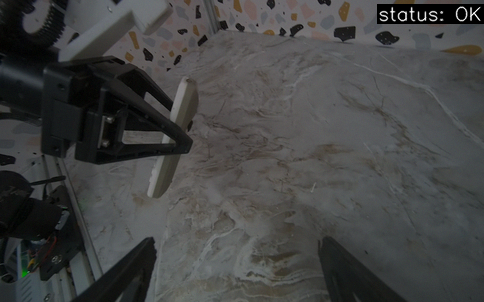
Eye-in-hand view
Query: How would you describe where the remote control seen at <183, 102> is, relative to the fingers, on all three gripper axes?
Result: The fingertips will meet the remote control seen at <183, 102> after a gripper-frame move of 0.047 meters left, 0.054 meters up and 0.095 meters forward.
